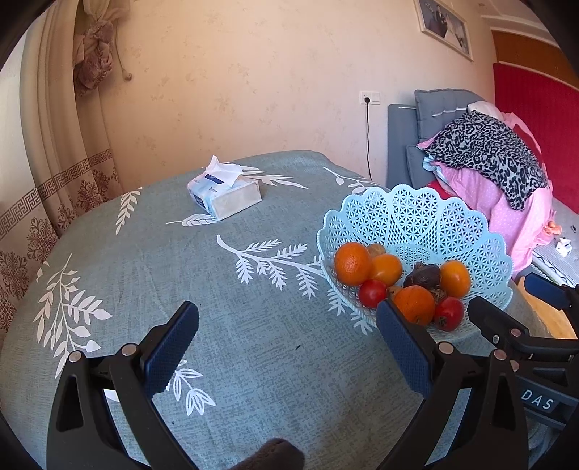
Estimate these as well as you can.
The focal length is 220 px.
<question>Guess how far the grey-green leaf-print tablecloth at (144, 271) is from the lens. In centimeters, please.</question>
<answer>Around 26.7 cm</answer>
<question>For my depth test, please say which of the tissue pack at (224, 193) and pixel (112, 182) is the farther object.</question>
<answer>Pixel (112, 182)</answer>
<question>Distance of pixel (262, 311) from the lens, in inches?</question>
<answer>Around 8.3 in</answer>
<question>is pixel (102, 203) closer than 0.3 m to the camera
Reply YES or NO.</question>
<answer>NO</answer>
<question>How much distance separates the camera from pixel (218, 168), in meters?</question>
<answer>Around 0.383 m</answer>
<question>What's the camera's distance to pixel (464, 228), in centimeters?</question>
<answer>Around 21.3 cm</answer>
